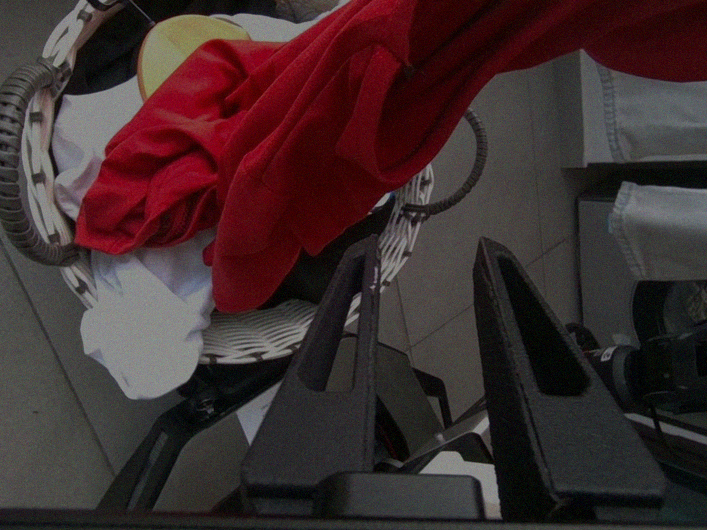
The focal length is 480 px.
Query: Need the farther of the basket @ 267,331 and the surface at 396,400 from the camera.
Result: the surface at 396,400
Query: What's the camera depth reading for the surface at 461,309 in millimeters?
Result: about 1209mm
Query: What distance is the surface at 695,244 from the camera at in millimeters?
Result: about 615mm
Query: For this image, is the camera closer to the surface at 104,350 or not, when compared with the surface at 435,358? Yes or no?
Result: yes
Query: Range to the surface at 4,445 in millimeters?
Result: about 637mm
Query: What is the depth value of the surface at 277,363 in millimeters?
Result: about 595mm
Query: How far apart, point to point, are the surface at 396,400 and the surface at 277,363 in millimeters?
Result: about 205mm
